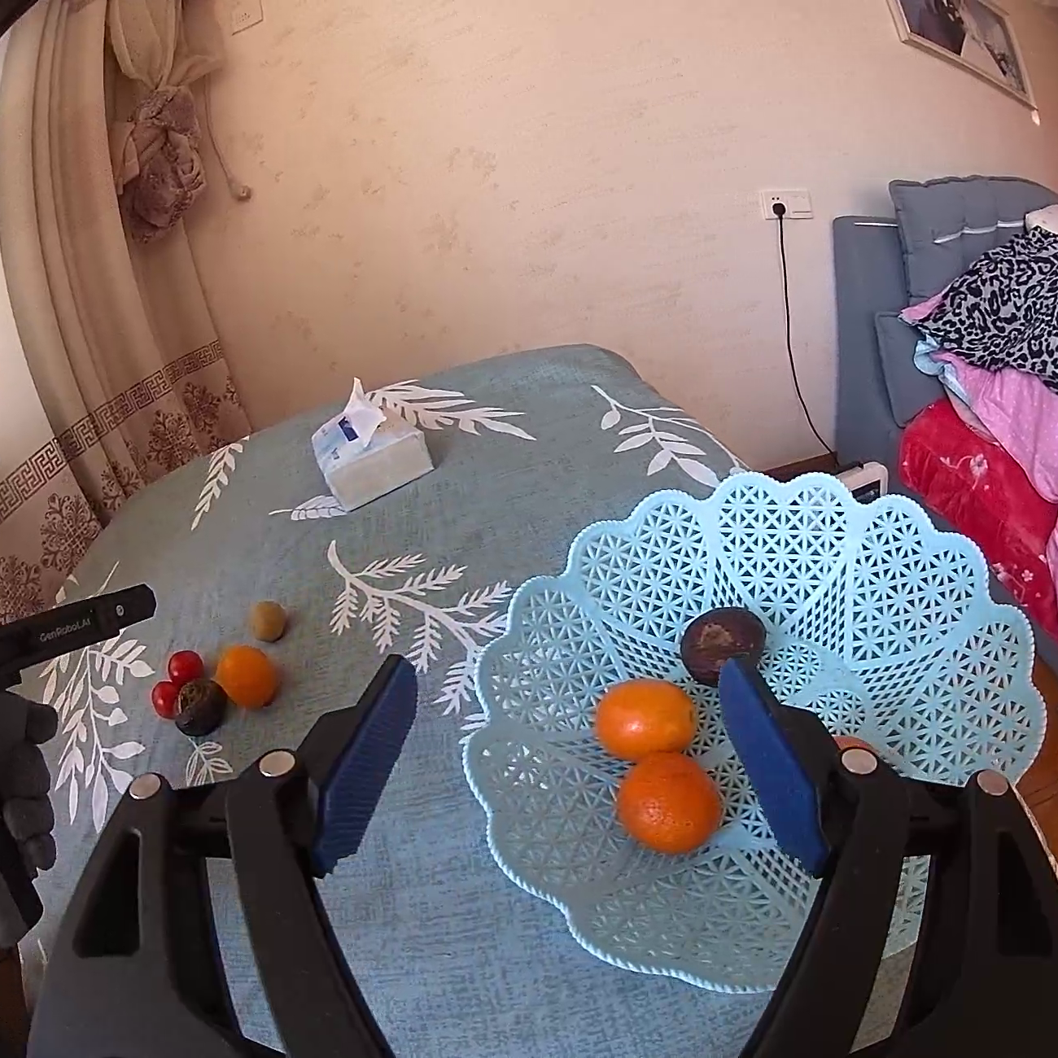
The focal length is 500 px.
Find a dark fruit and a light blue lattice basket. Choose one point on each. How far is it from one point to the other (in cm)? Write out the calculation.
Dark fruit: pixel (724, 633), depth ~ 20.4 cm
Light blue lattice basket: pixel (887, 637), depth ~ 18.6 cm
Gap in the image plane ~ 7.5 cm
Depth gap = 20.4 - 18.6 = 1.8 cm
Straight-line distance = sqrt(gap in the image plane**2 + depth gap**2) = sqrt(7.5**2 + 1.8**2) = 7.7 cm
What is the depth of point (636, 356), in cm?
123.9
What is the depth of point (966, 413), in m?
0.936
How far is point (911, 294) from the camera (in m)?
1.065
